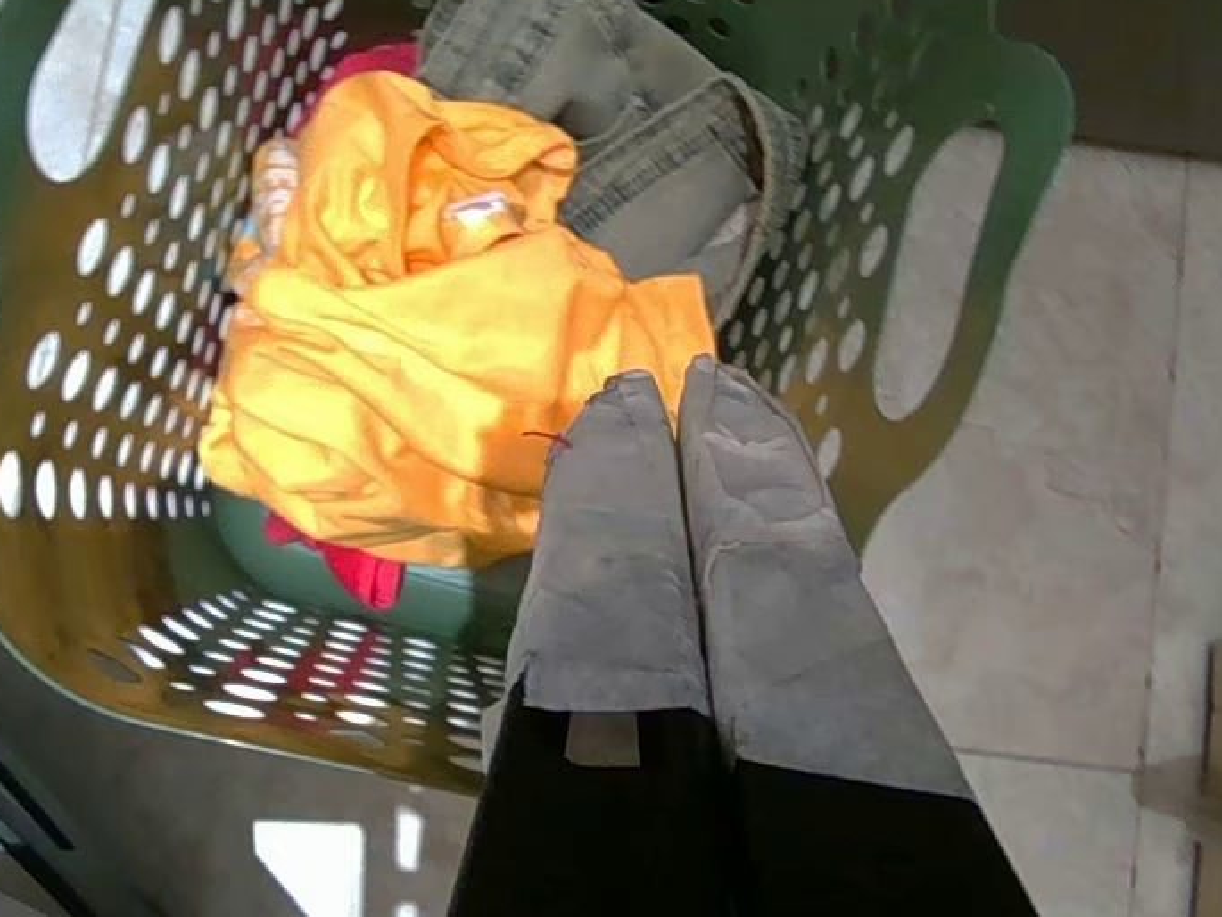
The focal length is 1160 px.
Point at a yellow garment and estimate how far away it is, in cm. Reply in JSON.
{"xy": [434, 323], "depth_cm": 47.7}
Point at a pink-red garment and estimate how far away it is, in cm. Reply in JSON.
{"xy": [370, 573], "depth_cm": 61.6}
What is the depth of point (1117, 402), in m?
0.746
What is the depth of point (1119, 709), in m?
0.720
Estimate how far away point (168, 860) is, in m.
0.593
